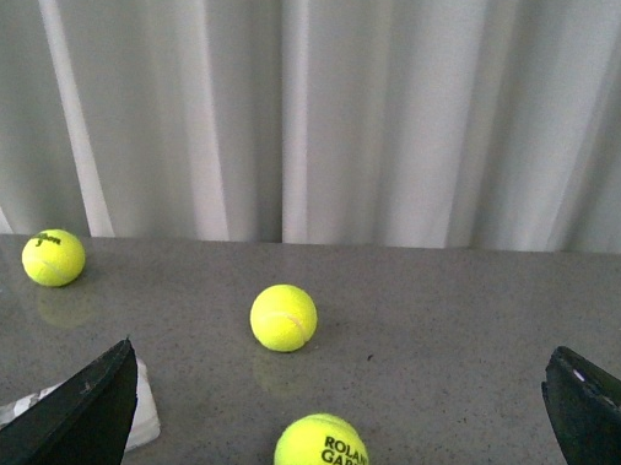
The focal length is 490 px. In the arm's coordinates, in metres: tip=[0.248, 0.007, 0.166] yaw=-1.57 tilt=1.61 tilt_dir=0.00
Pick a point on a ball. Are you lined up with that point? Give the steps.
Ball: at (320, 461)
Spot straight below the gripper: below the picture
Gap right in the picture ≈ 0.005 m
Gap up in the picture ≈ 0.144 m
Picture right, in the arm's axes = (cos(yaw), sin(yaw)) = (cos(-1.57), sin(-1.57)) = (0.001, -1.000)
Picture up, in the arm's axes = (-sin(yaw), cos(yaw)) = (1.000, 0.001)
Move = gap right × picture right + gap up × picture up = 0.005 × (0.001, -1.000) + 0.144 × (1.000, 0.001) = (0.144, -0.005) m
New position = tip + move = (0.248, 0.007) + (0.144, -0.005) = (0.392, 0.002) m
Length of the move = √(0.144² + (-0.005)²) = 0.144 m
Lined up (within 0.02 m)? 0.144 ≥ 0.02, so no
